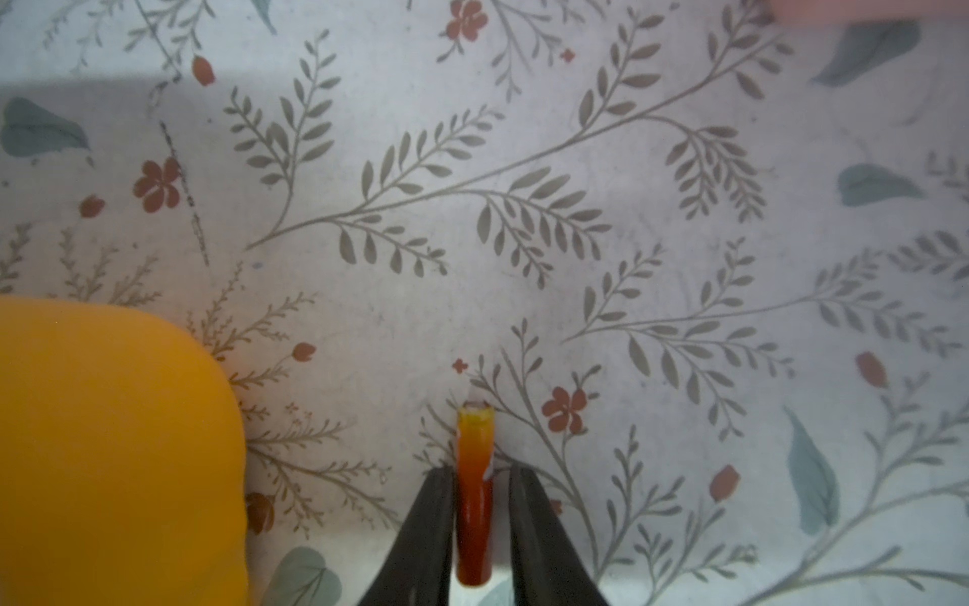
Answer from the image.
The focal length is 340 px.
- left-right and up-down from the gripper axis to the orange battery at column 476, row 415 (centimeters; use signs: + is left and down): (0.2, -2.0)
